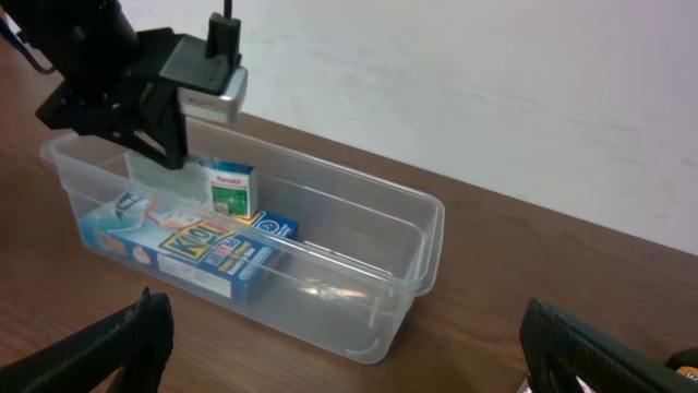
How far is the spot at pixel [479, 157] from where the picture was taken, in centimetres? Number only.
57.5
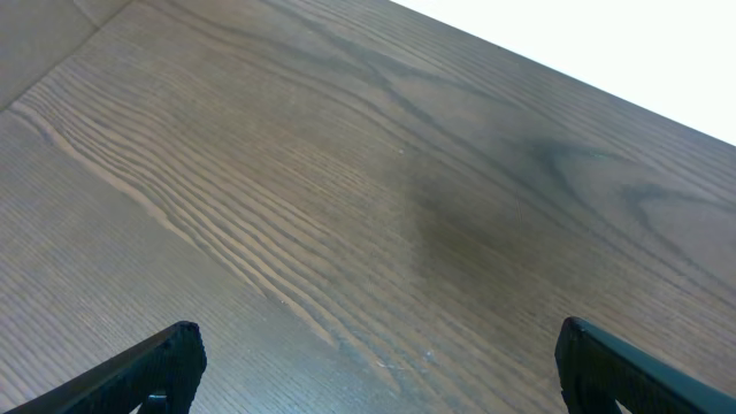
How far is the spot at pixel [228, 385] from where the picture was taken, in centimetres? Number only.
29.6
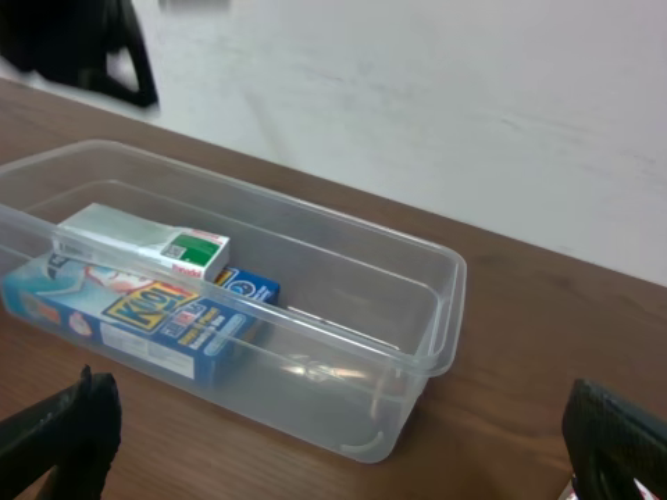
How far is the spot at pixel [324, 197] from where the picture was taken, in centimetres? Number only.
59.2
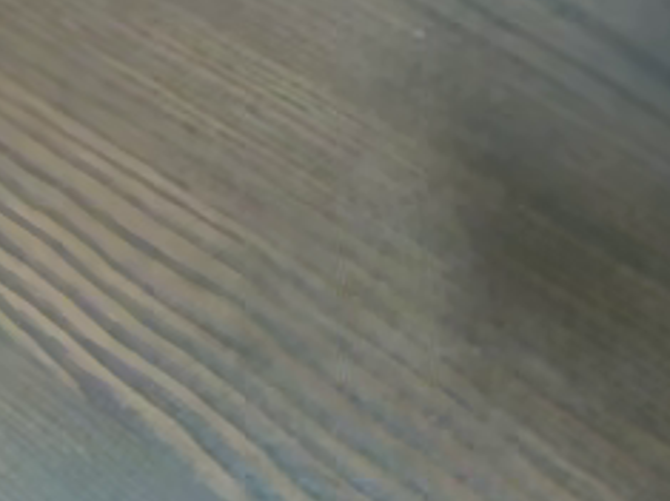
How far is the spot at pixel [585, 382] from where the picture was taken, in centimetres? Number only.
31.6
